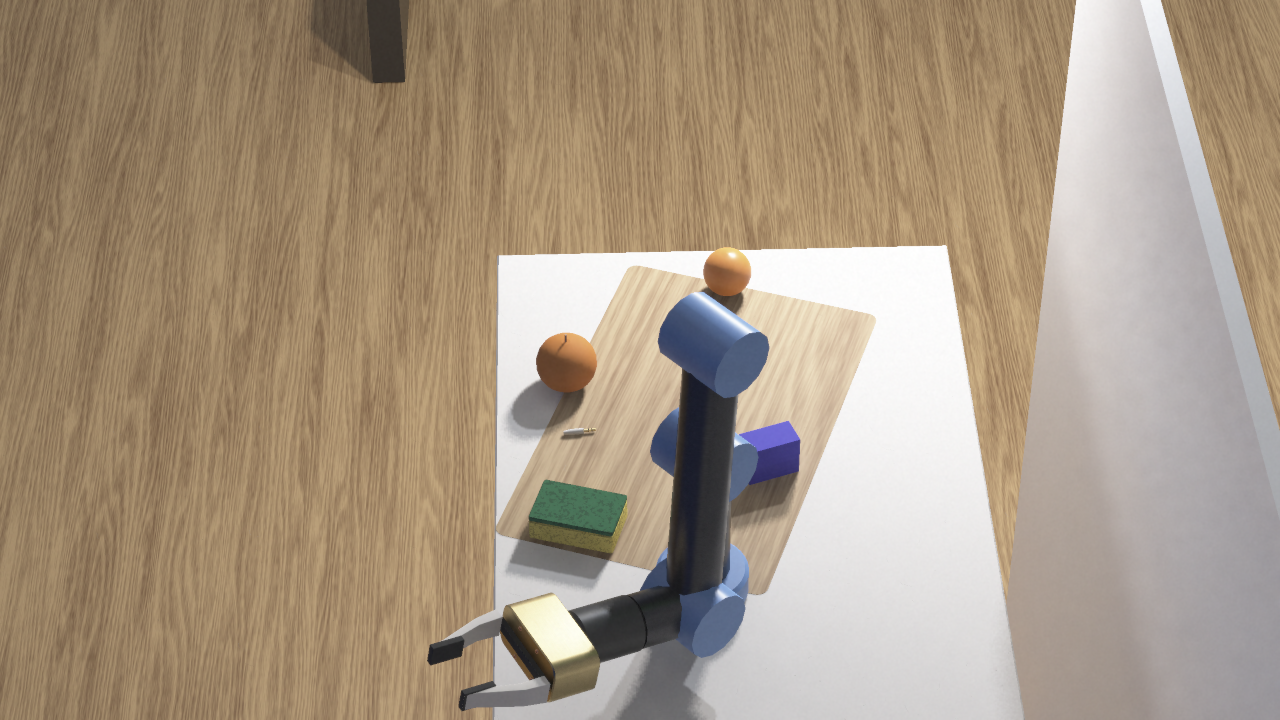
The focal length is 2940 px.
The ball at pixel 727,271 or the spot at pixel 184,262, which one's closer? Use a full sentence.
Of the two, the spot at pixel 184,262 and the ball at pixel 727,271, the one nearest the camera is the ball at pixel 727,271.
Is the sponge at pixel 578,516 less than 2 m out from the lens? Yes or no?
no
Can you tell if the block at pixel 774,451 is more than 6 m away from the camera? Yes or no?
no
Relative to the spot at pixel 710,456, how far back does the spot at pixel 487,714 sit? Measure in metres. No need to be exact. Use a full sentence.
Measured from the camera, the spot at pixel 487,714 sits behind the spot at pixel 710,456 by 1.2 m.
